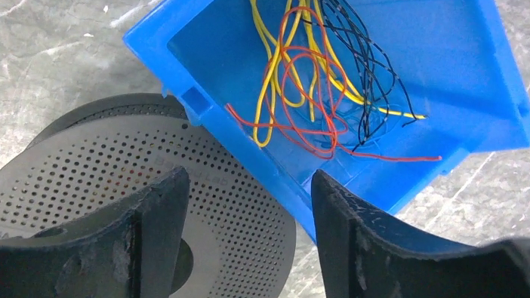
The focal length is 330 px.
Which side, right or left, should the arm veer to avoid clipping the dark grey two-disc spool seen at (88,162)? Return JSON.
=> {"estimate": "right"}
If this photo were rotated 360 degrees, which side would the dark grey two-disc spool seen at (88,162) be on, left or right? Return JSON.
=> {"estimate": "left"}
